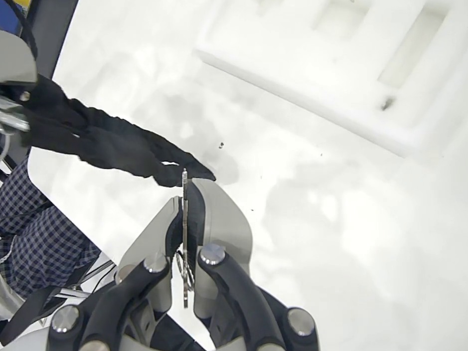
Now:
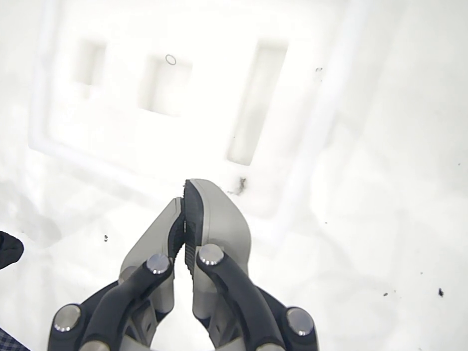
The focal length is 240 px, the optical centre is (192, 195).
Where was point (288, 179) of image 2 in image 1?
[431, 104]
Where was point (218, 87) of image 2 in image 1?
[386, 25]
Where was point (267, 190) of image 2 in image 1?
[410, 111]
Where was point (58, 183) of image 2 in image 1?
[190, 91]
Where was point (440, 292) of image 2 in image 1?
out of view
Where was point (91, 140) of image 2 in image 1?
[252, 50]
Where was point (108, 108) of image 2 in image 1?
[277, 27]
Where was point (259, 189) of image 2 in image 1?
[402, 109]
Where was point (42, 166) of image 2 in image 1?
[178, 75]
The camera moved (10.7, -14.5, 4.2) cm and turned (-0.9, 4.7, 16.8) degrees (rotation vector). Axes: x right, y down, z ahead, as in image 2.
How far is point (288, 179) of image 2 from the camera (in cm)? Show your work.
Same point in image 1: (431, 104)
Lens distortion: too large to triangulate
Depth by eye ≈ 19.2 cm
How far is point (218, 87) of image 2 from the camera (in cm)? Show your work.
Same point in image 1: (386, 25)
Lens distortion: too large to triangulate
Depth by eye ≈ 20.6 cm
